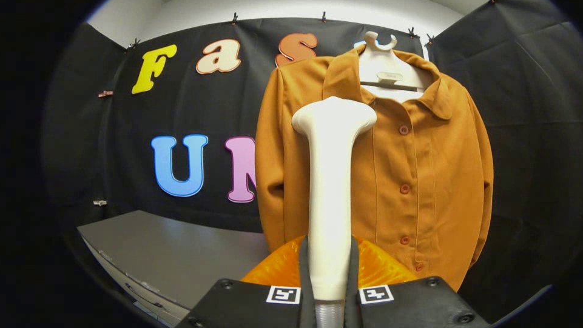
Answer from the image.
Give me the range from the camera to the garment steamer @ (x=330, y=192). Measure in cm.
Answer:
It's about 13.2 cm away.
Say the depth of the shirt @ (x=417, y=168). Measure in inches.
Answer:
The depth is 9.8 in.
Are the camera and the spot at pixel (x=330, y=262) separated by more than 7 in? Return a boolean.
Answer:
False
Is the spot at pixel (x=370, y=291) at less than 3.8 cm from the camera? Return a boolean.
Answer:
False
